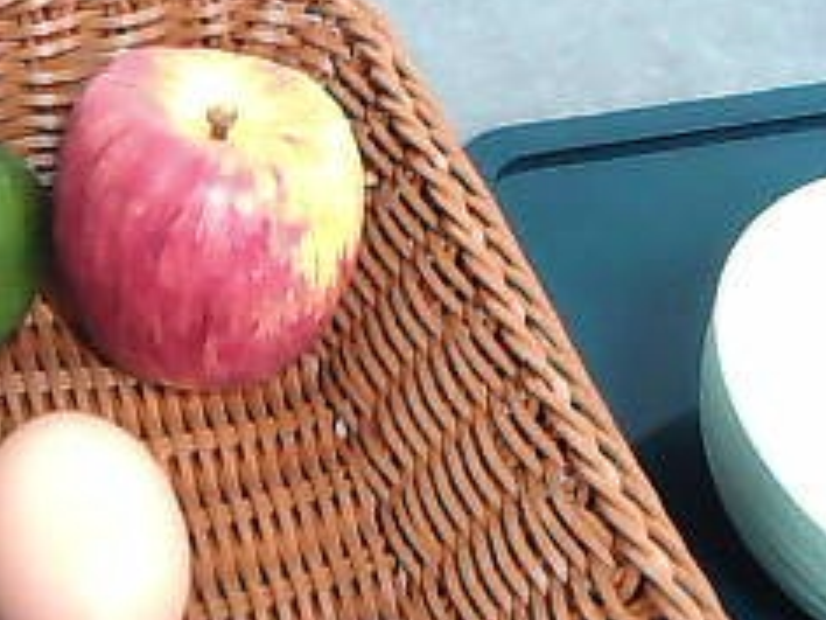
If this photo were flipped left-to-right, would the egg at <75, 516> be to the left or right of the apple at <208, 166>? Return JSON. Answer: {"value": "right"}
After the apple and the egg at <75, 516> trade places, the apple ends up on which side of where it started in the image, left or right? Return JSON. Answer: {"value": "left"}
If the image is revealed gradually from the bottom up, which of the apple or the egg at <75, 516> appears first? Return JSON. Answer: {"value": "the egg"}
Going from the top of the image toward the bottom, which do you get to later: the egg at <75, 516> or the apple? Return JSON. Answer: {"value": "the egg"}
